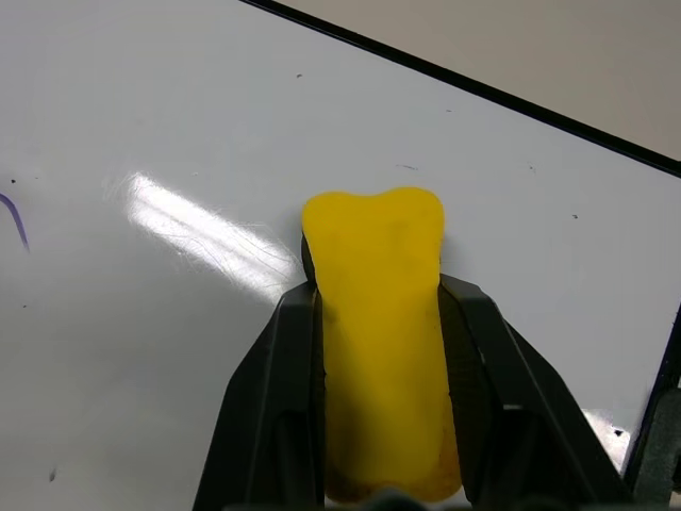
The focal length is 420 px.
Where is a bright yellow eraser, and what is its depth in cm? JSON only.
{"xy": [378, 320], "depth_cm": 9.0}
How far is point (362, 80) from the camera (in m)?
0.13
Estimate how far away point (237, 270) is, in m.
0.12
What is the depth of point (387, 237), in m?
0.10
